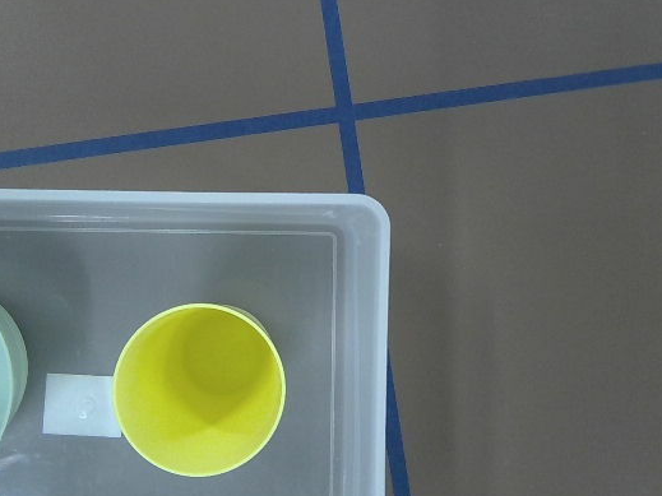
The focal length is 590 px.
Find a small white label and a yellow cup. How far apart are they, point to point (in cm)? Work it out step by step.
Small white label: pixel (77, 399), depth ≈ 34.4 cm
Yellow cup: pixel (199, 378), depth ≈ 34.0 cm
Gap across the image ≈ 7.3 cm
Depth gap = 34.4 - 34.0 = 0.4 cm
Distance = √(gap across the image² + depth gap²) = √(7.3² + 0.4²) = 7.3 cm
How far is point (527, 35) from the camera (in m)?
0.363
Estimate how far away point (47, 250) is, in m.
0.346
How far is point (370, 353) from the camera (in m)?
0.270
